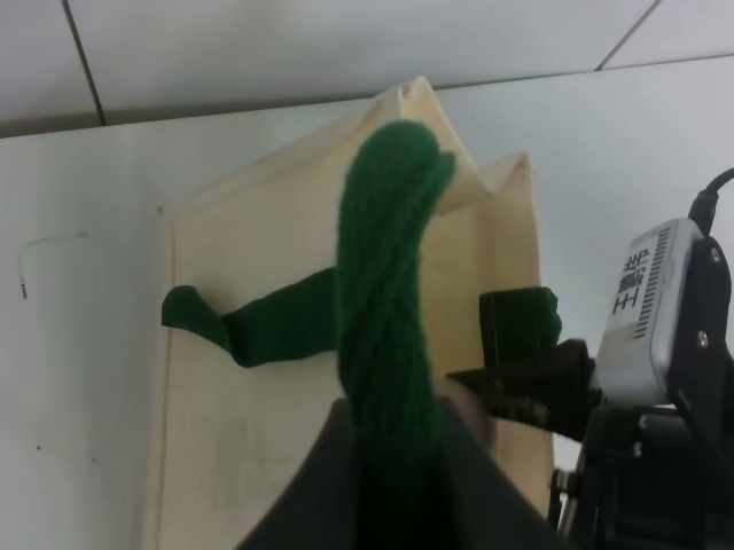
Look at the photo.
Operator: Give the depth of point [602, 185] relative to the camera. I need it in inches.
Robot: Somewhere near 22.6 in.
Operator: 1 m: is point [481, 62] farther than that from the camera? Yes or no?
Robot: No
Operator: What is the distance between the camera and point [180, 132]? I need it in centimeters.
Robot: About 52.1 cm from the camera.
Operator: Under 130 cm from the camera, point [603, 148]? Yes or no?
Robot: Yes
